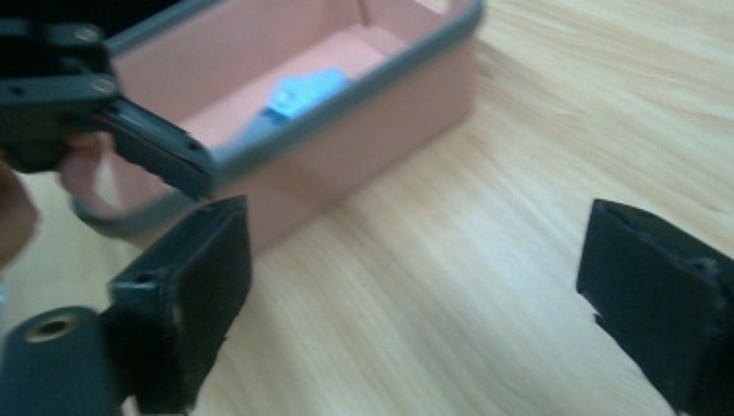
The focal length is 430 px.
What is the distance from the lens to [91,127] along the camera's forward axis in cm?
14.4

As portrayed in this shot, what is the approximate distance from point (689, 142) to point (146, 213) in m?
0.317

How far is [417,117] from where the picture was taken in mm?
281

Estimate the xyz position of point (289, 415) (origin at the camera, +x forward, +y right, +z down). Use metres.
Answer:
(0.227, -0.041, 0.109)

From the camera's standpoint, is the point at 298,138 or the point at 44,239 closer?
the point at 298,138

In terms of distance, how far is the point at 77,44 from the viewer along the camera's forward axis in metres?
0.151

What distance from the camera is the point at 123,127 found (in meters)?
0.144

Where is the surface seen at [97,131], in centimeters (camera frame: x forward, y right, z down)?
(14.9, -9.3, -2.7)

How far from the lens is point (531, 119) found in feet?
0.991

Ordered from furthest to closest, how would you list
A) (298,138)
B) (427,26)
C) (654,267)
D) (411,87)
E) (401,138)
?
(427,26) → (401,138) → (411,87) → (298,138) → (654,267)

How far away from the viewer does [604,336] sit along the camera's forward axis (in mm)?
212

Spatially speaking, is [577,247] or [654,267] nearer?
[654,267]

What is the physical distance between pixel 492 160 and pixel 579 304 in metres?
0.109

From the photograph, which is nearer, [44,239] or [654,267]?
[654,267]

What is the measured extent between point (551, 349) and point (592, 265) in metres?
0.143

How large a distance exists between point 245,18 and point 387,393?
1.026 feet

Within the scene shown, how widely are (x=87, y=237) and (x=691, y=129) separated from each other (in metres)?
0.435

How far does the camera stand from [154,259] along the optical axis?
0.070 m

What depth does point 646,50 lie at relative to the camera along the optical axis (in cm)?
31.5

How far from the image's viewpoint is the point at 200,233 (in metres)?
0.079

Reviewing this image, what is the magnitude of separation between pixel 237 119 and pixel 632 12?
34.0 cm

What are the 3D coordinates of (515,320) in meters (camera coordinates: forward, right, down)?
(0.227, 0.079, 0.060)

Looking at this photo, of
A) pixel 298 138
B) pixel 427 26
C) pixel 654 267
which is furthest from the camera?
pixel 427 26
